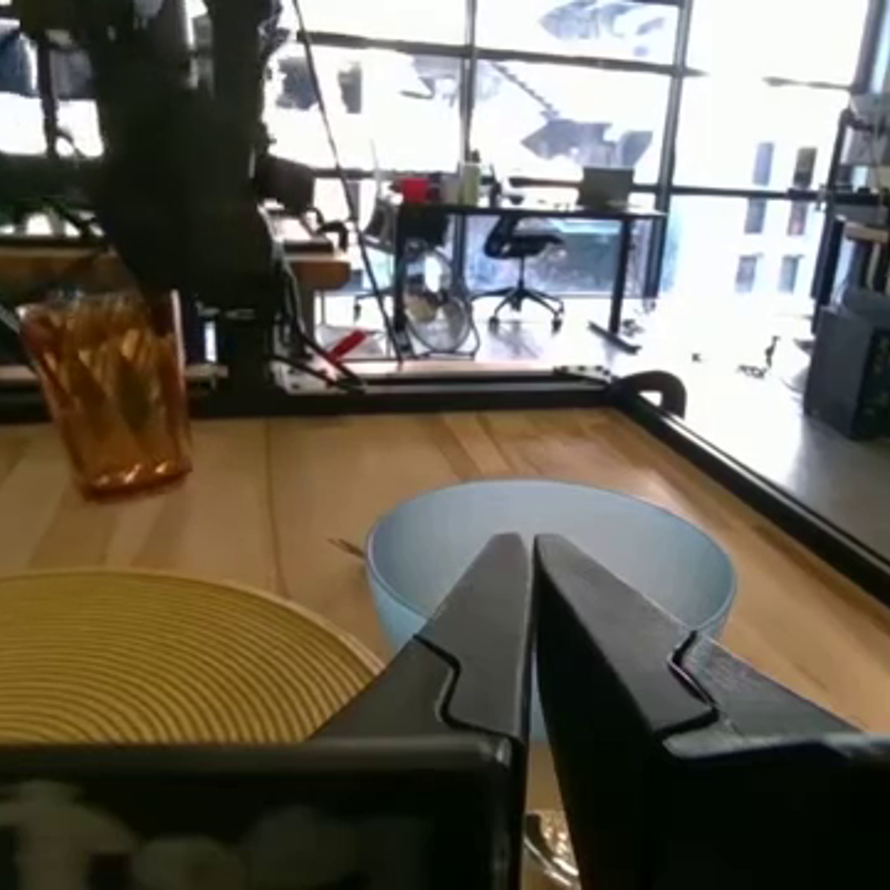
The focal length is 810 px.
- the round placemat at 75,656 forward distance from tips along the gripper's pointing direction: 23.0 cm
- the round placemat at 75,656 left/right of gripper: Left
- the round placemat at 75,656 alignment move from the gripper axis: 19.9 cm left / 17.7 cm down
